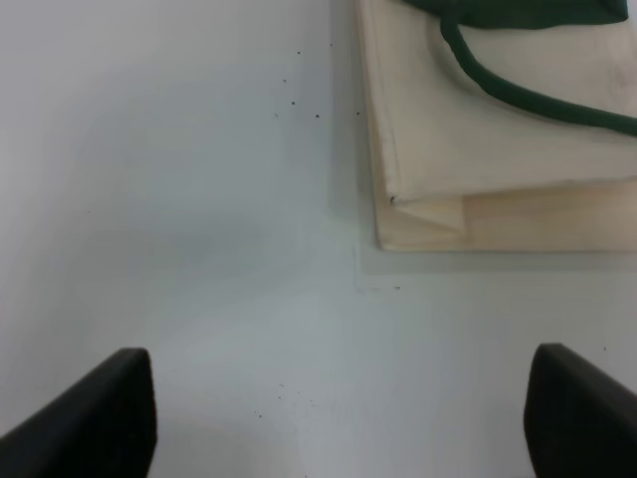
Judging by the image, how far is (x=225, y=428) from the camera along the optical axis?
13.46 inches

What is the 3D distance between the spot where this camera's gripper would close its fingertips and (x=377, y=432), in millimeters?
235

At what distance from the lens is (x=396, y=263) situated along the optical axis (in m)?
0.405

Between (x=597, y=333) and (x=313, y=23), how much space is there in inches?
12.82

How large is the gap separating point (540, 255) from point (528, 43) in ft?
0.507

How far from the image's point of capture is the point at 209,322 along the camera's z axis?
0.376 meters

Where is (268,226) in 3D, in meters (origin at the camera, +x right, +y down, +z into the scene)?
(-0.038, -0.011, 0.415)

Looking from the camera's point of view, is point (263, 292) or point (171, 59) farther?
point (171, 59)

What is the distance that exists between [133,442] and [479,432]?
0.904 feet

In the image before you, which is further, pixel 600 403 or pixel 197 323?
pixel 197 323

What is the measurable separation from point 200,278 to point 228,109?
0.475 ft

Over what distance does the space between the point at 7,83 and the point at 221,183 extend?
0.193m

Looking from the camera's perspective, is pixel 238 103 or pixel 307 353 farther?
pixel 238 103

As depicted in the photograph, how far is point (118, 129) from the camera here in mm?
449

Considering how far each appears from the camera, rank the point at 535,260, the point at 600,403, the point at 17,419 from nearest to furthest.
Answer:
the point at 600,403 < the point at 17,419 < the point at 535,260

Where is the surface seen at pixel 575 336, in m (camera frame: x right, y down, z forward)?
(0.158, 0.059, 0.383)

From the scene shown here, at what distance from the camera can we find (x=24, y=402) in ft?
1.133

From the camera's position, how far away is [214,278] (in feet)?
1.288

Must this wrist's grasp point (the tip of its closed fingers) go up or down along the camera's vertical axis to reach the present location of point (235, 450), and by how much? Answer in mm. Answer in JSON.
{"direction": "down", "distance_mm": 85}

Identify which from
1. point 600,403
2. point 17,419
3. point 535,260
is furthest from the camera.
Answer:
point 535,260

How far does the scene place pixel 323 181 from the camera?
43.5 cm

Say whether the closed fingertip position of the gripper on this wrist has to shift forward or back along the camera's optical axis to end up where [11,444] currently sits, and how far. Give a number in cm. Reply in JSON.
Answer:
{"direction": "back", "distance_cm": 3.7}

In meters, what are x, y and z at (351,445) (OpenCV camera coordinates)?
(0.016, 0.113, 0.340)

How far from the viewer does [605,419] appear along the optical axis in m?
0.094

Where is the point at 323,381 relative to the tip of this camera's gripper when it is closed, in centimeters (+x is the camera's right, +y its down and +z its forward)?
(-0.3, 5.3, 23.5)

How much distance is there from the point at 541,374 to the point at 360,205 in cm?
31.6

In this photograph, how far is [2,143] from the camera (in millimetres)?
440
